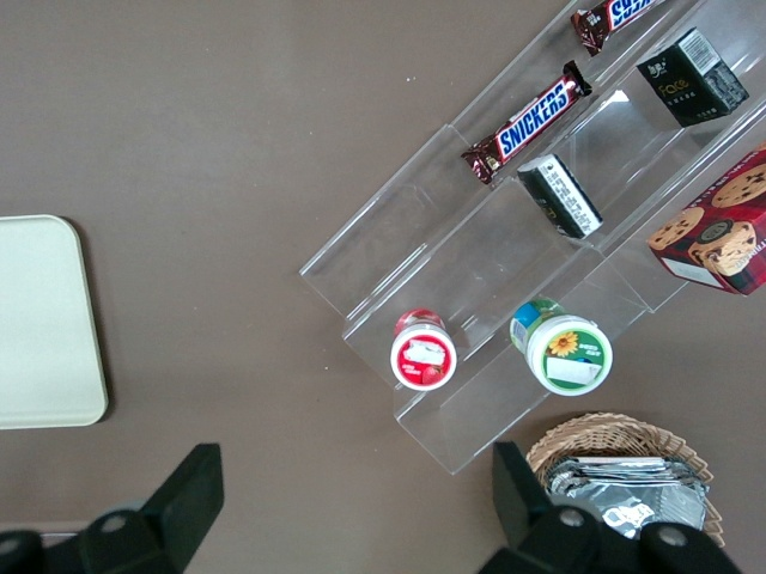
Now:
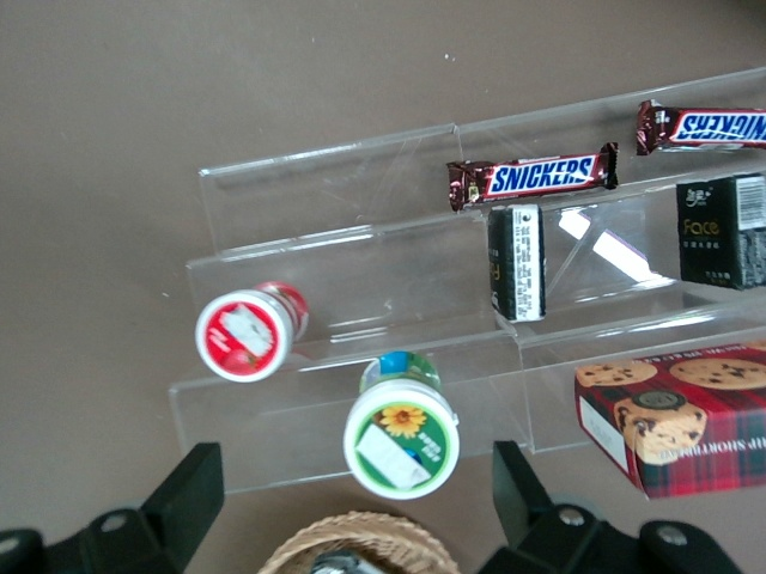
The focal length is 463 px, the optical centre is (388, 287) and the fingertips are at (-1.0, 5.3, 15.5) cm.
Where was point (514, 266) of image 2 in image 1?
[561, 202]
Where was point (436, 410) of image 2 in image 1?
[579, 326]
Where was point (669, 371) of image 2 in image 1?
[712, 205]
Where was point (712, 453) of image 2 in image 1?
out of view
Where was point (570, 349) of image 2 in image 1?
[634, 227]
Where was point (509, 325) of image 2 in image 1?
[583, 241]
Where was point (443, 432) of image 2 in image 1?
[592, 335]
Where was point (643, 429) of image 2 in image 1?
[715, 257]
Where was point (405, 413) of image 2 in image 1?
[563, 339]
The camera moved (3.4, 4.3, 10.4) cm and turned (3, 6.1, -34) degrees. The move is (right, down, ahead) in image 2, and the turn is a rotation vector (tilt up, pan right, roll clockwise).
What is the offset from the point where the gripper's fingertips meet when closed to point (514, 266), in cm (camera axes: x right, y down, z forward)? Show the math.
In image 1: (561, 202)
Lens distortion: small
Corrected for the turn = (561, 202) rotated by (-3, -6.1, 34) degrees = (519, 321)
Disparity in y = 321 - 266 = 55 px
Pixels from centre = 321 - 287 = 34 px
Depth = (focal length × move down - pixels from centre × move ahead) / disparity = (463 × 4.3 - 34 × 10.4) / 55 = (1990.9 - 353.6) / 55 = 1637.3 / 55 = 29.8 cm
Right of the camera = (x - centre x) × depth / focal length = (514 - 388) × 29.8 / 463 = 8.1 cm
Down from the camera = (y - centre y) × depth / focal length = (266 - 287) × 29.8 / 463 = -1.4 cm
Offset = (right, down, depth) - fingertips = (8.1, -1.4, 29.8) - (-1.0, 5.3, 15.5) = (9.1, -6.7, 14.3) cm
If I closed now, would that point be between the fingertips? no
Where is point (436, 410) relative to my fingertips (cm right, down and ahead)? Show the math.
In image 1: (579, 326)
Lens distortion: small
Corrected for the turn = (579, 326) rotated by (-3, -6.1, 34) degrees = (469, 432)
Disparity in x = 469 - 436 = 33 px
Pixels from centre = 469 - 388 = 81 px
Depth = (focal length × move right - pixels from centre × move ahead) / disparity = (463 × 3.4 - 81 × 10.4) / 33 = (1574.2 - 842.4) / 33 = 731.8 / 33 = 22.2 cm
Right of the camera = (x - centre x) × depth / focal length = (436 - 388) × 22.2 / 463 = 2.3 cm
Down from the camera = (y - centre y) × depth / focal length = (410 - 287) × 22.2 / 463 = 5.9 cm
Offset = (right, down, depth) - fingertips = (2.3, 5.9, 22.2) - (-1.0, 5.3, 15.5) = (3.3, 0.6, 6.7) cm
If I closed now, would that point be between the fingertips? no
